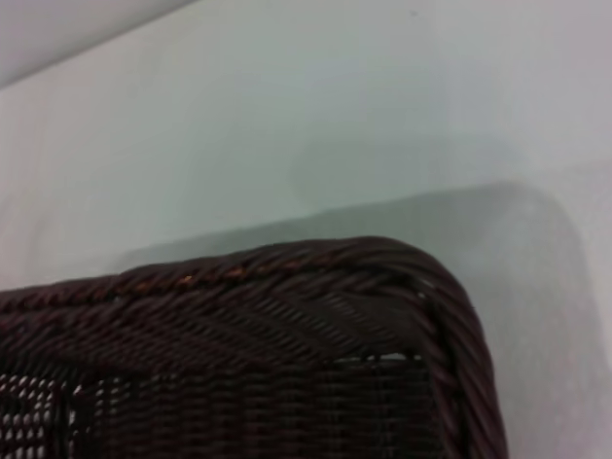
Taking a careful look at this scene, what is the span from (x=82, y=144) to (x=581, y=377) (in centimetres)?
38.1

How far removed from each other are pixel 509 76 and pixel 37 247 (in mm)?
369

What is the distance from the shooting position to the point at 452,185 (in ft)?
0.921

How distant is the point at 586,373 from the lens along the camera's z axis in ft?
0.769

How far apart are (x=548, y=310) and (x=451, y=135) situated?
9.4 centimetres

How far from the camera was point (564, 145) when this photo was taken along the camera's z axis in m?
0.257

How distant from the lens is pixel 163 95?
41.5cm

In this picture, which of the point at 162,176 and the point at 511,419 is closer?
the point at 511,419

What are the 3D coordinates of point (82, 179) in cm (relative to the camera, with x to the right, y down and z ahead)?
(-16.9, -3.8, 45.0)

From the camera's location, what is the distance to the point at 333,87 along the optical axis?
0.333m

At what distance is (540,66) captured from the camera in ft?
0.886

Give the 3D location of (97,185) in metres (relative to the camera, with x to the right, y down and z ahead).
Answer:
(-0.153, -0.033, 0.437)

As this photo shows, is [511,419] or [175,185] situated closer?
[511,419]

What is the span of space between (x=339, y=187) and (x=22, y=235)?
0.298m

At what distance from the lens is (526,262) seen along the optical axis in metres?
0.256

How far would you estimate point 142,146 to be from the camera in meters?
0.417

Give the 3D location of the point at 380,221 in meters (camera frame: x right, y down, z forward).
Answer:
(0.038, -0.004, 0.298)

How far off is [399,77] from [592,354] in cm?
16.3

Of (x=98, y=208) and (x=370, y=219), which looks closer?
(x=370, y=219)

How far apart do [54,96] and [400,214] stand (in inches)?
13.55

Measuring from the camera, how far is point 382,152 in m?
0.306
